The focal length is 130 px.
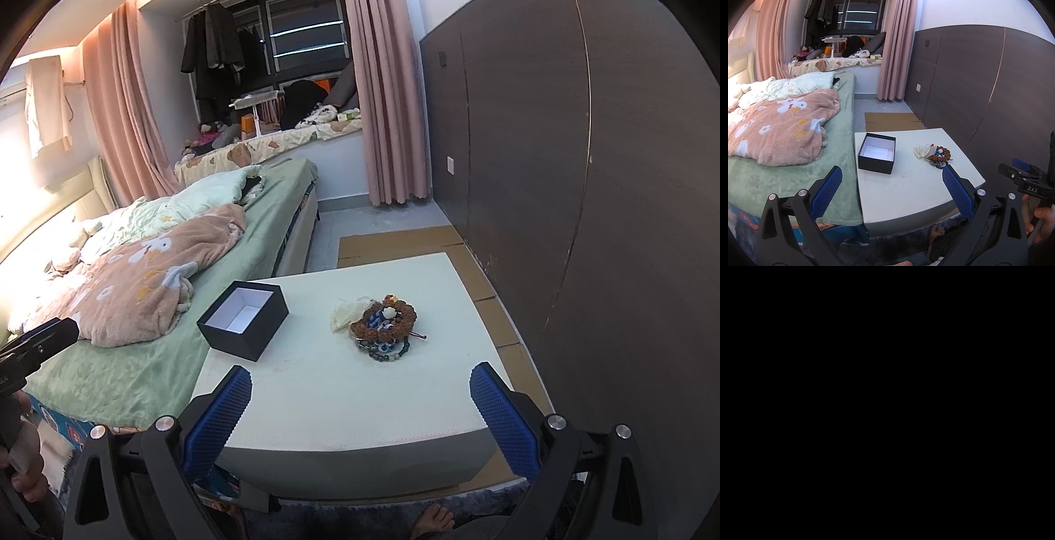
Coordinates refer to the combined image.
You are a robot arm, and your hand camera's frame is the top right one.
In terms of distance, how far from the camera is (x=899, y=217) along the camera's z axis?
0.866 feet

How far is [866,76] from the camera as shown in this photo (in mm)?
1766

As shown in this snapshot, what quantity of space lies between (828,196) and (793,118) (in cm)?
50.0

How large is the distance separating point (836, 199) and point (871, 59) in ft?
6.091

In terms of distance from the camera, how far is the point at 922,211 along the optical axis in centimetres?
28.4

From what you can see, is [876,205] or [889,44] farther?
[889,44]

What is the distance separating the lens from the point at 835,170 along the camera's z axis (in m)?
0.097

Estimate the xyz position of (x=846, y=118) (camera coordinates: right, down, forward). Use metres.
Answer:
(-0.237, -0.068, 0.629)

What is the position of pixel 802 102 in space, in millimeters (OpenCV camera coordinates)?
(-449, -143, 505)

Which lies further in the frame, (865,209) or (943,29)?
(943,29)

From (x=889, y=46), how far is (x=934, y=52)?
0.640 meters

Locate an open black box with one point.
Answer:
[876, 156]

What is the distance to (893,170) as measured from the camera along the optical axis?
15.58 inches

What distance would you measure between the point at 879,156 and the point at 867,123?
1024mm

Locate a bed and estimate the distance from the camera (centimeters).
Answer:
(796, 181), 28.8 centimeters

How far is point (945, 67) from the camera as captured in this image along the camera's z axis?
41.11 inches

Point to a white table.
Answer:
(907, 190)

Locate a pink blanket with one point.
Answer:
(783, 131)

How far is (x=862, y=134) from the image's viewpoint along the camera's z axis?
0.523m

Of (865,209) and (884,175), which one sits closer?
(865,209)

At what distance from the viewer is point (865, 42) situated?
6.991 ft
